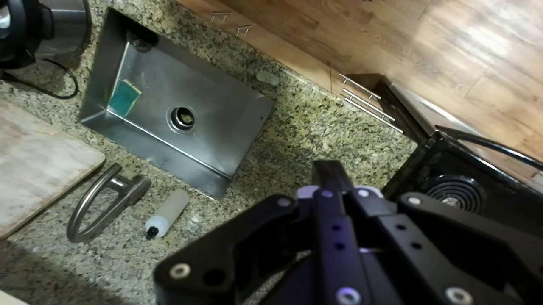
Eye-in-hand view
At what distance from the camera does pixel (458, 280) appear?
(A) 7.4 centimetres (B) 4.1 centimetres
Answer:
(A) 7.4 centimetres
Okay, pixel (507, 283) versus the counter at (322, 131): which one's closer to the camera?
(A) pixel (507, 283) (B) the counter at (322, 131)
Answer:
(A) pixel (507, 283)
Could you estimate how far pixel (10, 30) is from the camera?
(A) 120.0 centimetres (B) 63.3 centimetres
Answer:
(B) 63.3 centimetres
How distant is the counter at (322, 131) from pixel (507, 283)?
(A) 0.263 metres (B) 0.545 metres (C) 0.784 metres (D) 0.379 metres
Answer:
(C) 0.784 metres
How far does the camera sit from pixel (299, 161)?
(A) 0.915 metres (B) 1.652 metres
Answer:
(A) 0.915 metres
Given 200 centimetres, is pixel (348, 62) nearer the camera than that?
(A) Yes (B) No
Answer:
(A) Yes
